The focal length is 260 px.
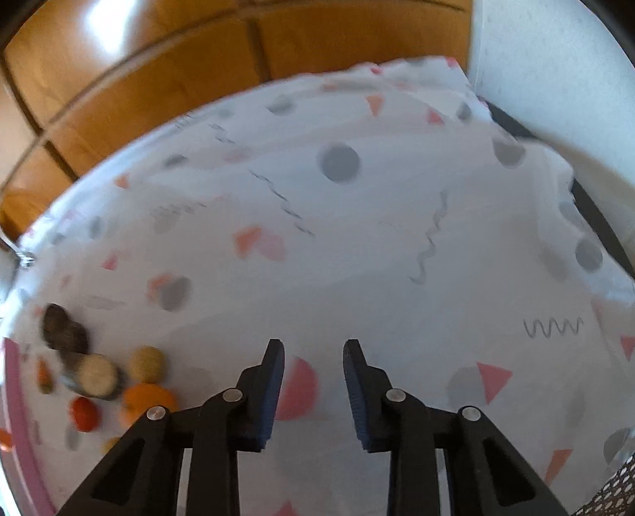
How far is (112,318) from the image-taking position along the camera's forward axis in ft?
0.561

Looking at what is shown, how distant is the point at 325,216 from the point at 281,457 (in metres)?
0.166

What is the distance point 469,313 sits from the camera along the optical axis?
0.139 m

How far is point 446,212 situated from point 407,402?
152 millimetres

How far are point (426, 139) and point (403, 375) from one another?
6.44 inches

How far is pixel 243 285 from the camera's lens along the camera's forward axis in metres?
0.170

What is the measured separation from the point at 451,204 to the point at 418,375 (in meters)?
0.127

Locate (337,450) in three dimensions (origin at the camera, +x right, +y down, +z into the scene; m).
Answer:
(0.011, 0.102, 0.108)

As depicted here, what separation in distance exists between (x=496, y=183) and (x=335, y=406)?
0.195 metres

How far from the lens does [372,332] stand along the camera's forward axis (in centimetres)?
14.3

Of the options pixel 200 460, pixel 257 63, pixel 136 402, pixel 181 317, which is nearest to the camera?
pixel 200 460

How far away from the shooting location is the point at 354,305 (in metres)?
0.153

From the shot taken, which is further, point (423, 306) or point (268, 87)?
point (268, 87)

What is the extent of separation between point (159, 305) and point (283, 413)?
4.96 inches

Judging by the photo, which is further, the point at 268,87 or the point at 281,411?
the point at 268,87

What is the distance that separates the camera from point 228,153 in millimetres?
242

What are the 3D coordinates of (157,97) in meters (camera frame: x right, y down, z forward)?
(-0.234, -0.248, 0.271)

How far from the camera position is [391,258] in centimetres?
16.7

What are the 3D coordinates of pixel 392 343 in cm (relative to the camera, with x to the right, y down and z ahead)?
(4.4, 4.9, 13.7)

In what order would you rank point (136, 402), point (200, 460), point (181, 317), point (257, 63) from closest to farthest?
point (200, 460) → point (136, 402) → point (181, 317) → point (257, 63)

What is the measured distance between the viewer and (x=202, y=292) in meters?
0.172

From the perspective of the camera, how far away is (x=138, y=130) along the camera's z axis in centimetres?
29.8

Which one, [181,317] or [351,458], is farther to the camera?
[181,317]
